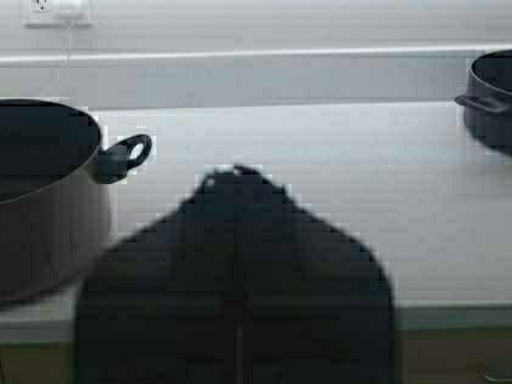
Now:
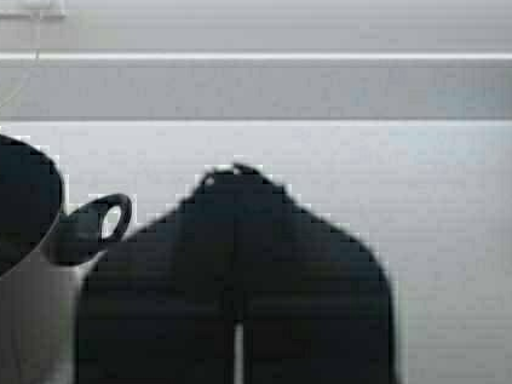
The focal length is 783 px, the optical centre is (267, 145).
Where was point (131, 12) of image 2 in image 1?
[144, 19]
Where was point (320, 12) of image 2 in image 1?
[295, 14]
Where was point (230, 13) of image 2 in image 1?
[224, 17]
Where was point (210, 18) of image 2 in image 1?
[207, 22]
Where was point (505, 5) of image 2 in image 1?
[442, 4]
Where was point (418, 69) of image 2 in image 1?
[376, 58]
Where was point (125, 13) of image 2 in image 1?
[139, 20]
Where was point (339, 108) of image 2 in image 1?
[314, 92]
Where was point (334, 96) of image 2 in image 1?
[310, 82]
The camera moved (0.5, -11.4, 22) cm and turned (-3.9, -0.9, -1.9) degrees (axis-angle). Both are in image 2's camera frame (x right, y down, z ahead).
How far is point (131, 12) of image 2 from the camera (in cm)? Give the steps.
Same point in image 1: (144, 19)
Lens distortion: small
With the camera's turn undone = (144, 19) rotated by (3.9, 0.9, 1.9) degrees = (160, -40)
Parallax in y = -40 - 12 = -52 px
Pixels from centre = -40 - 145 = -185 px
Depth = (focal length · move down - pixels from centre · move ahead) / parallax = (783 · (-11.4) - (-185) · 22) / (-52) = (-8926.2 - (-4070)) / (-52) = -4856.2 / (-52) = 93.4 cm
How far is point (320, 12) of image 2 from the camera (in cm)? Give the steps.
Same point in image 1: (295, 14)
Lens distortion: small
With the camera's turn undone = (295, 14) rotated by (3.9, 0.9, 1.9) degrees = (313, -40)
Parallax in y = -40 - 12 = -52 px
Pixels from centre = -40 - 145 = -185 px
Depth = (focal length · move down - pixels from centre · move ahead) / parallax = (783 · (-11.4) - (-185) · 22) / (-52) = (-8926.2 - (-4070)) / (-52) = -4856.2 / (-52) = 93.4 cm
